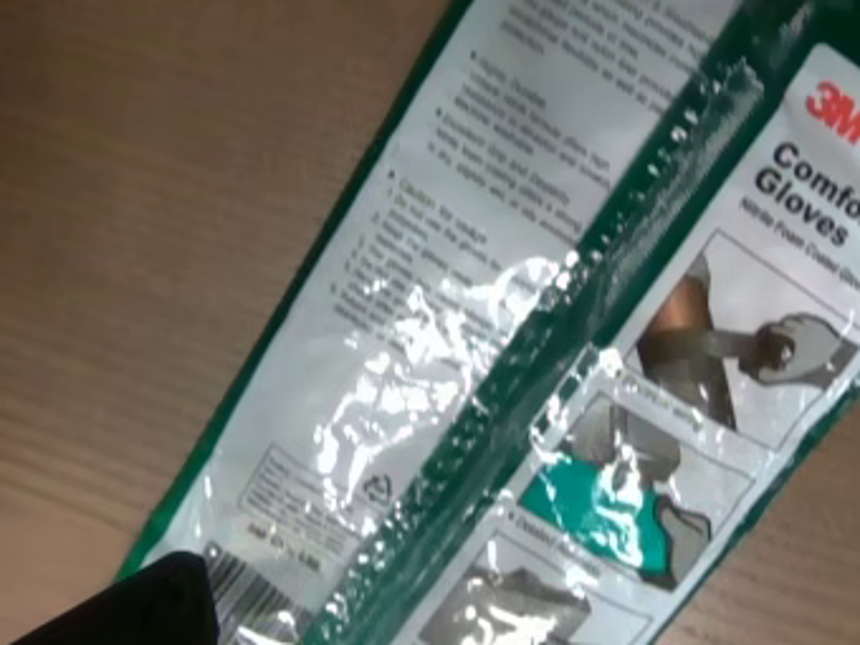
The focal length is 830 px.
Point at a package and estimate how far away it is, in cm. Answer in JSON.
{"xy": [780, 59], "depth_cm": 17.9}
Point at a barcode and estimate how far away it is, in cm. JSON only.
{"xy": [261, 620], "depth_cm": 22.4}
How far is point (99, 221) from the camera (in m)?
0.210
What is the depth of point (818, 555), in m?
0.228
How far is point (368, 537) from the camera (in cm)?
21.5
